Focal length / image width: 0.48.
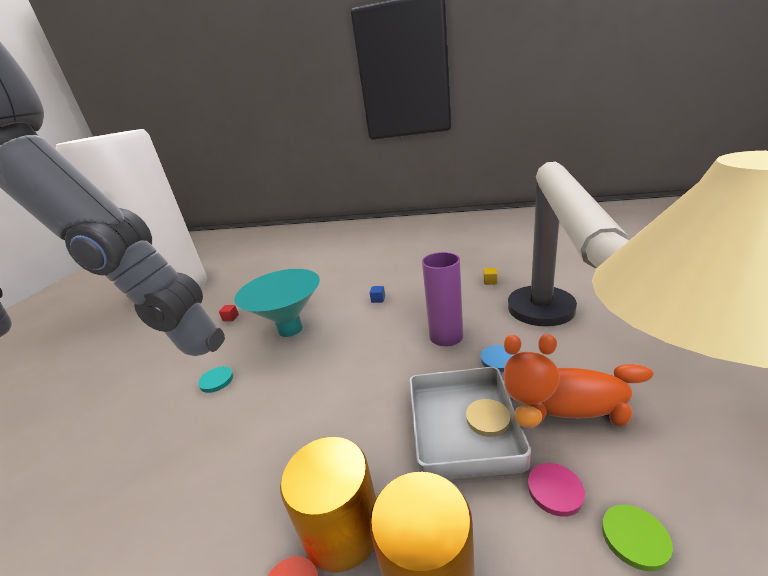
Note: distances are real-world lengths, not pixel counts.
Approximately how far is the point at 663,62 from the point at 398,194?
728 mm

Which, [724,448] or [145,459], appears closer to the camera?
[724,448]

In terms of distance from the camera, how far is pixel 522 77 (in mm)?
986

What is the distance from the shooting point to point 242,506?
0.422 m

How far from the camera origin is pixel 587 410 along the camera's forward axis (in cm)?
43.5

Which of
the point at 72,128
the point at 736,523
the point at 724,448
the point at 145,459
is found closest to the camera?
the point at 736,523

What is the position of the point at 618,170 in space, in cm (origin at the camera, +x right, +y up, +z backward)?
(64.3, 32.2, -105.3)

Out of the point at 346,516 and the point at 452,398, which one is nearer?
the point at 346,516

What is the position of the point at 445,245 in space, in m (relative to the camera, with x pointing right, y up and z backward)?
(0.154, 0.106, -0.960)

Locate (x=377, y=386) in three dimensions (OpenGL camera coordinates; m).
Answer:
(-0.009, -0.143, -0.556)

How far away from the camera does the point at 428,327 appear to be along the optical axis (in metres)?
0.628

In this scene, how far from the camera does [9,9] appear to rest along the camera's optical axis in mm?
1113

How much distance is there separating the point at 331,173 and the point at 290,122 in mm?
187

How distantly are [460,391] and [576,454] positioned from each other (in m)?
0.153

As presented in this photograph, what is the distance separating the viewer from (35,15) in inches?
46.45

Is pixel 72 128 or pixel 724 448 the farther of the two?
pixel 72 128

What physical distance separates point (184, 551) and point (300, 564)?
0.424 feet

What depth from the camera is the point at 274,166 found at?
1227mm

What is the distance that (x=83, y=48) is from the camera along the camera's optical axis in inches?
45.32

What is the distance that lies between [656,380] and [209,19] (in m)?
1.314

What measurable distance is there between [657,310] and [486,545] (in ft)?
0.986

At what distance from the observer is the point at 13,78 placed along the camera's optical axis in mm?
169

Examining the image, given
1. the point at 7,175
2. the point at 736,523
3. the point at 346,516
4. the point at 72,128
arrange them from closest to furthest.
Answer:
the point at 7,175 → the point at 346,516 → the point at 736,523 → the point at 72,128
